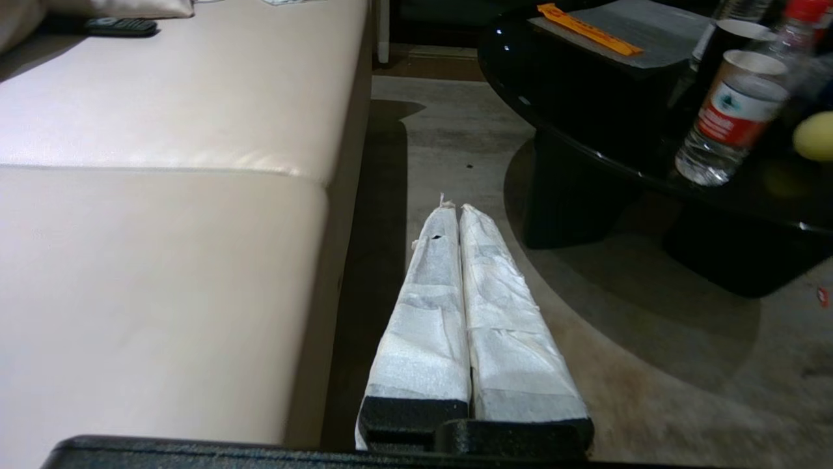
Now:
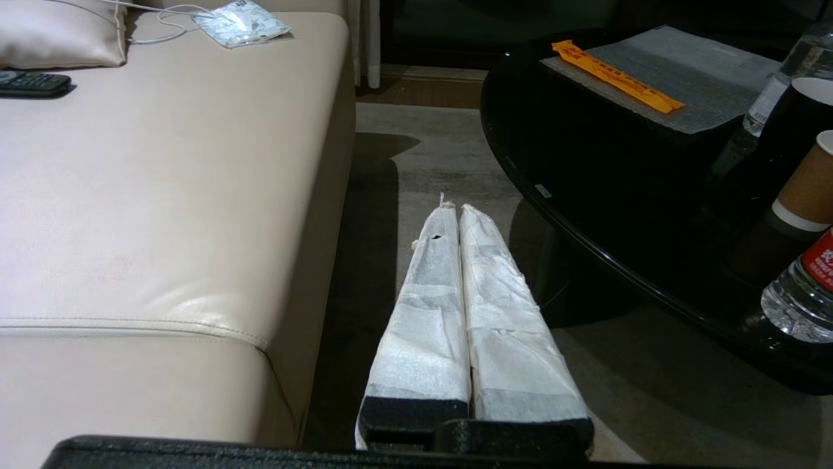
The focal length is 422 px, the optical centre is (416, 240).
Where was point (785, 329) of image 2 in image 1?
[690, 177]
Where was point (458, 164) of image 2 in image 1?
[459, 125]
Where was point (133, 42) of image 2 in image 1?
[197, 1]
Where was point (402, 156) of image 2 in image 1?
[410, 118]
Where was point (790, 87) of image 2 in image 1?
[717, 27]
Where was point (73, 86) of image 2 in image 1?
[158, 30]
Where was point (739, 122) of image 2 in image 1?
[686, 63]
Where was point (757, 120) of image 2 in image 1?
[697, 58]
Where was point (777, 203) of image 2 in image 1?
[702, 109]
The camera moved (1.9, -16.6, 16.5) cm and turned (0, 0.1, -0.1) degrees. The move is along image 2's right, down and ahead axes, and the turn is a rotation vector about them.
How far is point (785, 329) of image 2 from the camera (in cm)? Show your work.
Match in image 1: (690, 177)
Lens distortion: small
With the camera's turn undone = (690, 177) rotated by (0, -0.1, 0.1) degrees = (689, 178)
Parallax in y = 178 − 329 = -151 px
Pixels from centre = 178 − 240 = -62 px
Depth = (focal length × move down − pixels from centre × move ahead) ÷ parallax = (422 × (-16.6) − (-62) × 16.5) ÷ (-151) = (-7005.2 − (-1023)) ÷ (-151) = -5982.2 ÷ (-151) = 39.6 cm
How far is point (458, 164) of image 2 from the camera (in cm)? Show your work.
Match in image 1: (459, 125)
Lens distortion: small
With the camera's turn undone = (459, 125) rotated by (0, -0.1, 0.1) degrees = (458, 125)
Parallax in y = 125 − 164 = -39 px
Pixels from centre = 125 − 240 = -115 px
Depth = (focal length × move down − pixels from centre × move ahead) ÷ parallax = (422 × (-16.6) − (-115) × 16.5) ÷ (-39) = (-7005.2 − (-1897.5)) ÷ (-39) = -5107.7 ÷ (-39) = 131.0 cm
